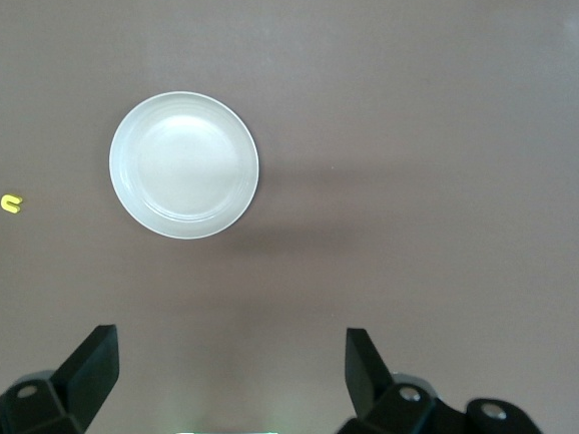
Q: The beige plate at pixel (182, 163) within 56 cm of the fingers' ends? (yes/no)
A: Yes.
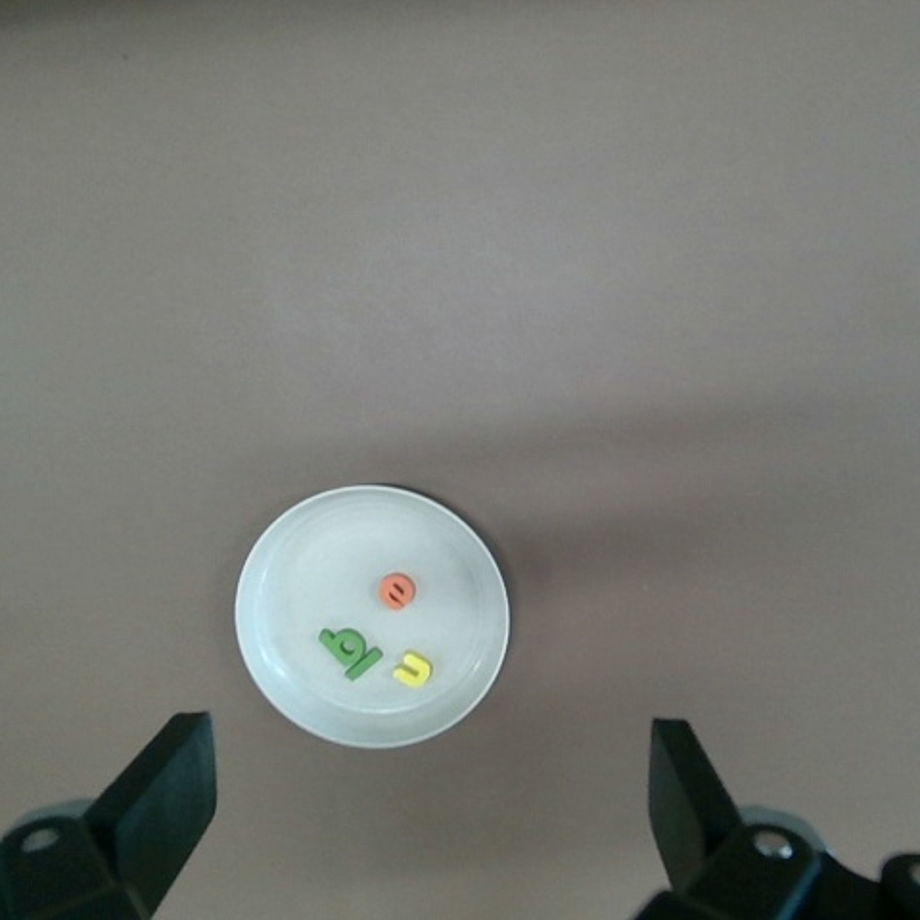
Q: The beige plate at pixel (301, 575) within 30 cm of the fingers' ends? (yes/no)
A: No.
